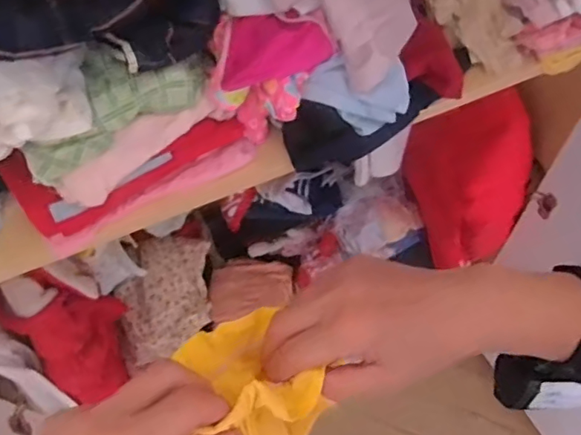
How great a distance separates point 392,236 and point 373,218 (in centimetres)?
7.5

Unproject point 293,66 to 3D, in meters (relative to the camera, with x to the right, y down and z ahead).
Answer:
(0.003, -0.150, 0.533)

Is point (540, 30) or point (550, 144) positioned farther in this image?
point (550, 144)

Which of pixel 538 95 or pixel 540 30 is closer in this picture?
pixel 540 30

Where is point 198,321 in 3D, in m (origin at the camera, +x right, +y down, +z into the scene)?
(-0.204, 0.228, 1.186)

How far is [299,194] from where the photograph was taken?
1.223m

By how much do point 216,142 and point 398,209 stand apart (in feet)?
2.503

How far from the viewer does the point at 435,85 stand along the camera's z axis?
1.995ft

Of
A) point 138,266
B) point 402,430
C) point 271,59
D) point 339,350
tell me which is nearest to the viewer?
point 339,350

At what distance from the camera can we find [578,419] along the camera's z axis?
43.43 inches

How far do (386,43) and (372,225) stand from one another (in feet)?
2.413

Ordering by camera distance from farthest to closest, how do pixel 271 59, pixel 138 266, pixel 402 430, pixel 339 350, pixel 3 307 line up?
pixel 402 430 → pixel 138 266 → pixel 3 307 → pixel 271 59 → pixel 339 350

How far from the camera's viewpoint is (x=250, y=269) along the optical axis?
1309 mm

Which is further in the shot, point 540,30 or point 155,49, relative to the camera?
point 540,30

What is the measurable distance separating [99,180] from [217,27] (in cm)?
18.9

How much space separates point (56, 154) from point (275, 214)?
0.765 meters

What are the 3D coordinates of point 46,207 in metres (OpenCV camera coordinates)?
(-0.242, -0.010, 0.535)

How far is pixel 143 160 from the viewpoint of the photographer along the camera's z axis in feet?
1.745

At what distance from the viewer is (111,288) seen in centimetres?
111.5

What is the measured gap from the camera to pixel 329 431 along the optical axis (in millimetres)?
1410

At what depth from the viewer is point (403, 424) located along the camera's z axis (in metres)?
1.418

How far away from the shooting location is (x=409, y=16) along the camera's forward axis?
55.1cm

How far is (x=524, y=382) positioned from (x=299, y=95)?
0.320 metres
